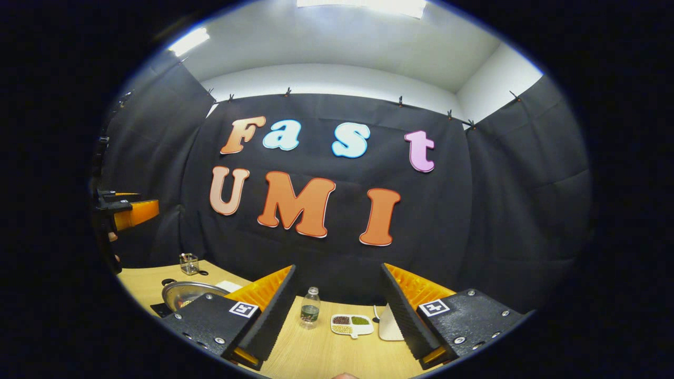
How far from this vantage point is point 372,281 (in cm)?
71.6

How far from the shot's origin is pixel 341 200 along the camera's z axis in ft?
2.556

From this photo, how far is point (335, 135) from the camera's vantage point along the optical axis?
0.818m

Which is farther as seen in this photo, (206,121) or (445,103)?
(445,103)

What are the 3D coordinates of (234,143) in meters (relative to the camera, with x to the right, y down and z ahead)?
(-0.608, -0.331, 0.819)

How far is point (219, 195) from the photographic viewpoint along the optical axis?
0.791m

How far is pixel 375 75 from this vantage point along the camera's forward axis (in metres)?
2.004

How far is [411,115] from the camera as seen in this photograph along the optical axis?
0.869 metres

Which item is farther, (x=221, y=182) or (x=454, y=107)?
(x=454, y=107)

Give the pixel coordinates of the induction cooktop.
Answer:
(158, 309)

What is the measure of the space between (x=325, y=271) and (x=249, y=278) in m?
0.439

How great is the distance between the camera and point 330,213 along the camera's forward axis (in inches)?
30.37

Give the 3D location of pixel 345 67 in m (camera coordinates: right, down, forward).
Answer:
(0.116, -2.339, 2.029)

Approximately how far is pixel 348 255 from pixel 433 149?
778 millimetres

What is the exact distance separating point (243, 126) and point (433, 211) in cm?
119.7

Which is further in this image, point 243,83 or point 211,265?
point 243,83

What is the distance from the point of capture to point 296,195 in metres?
0.775

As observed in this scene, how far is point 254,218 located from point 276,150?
41.0 centimetres
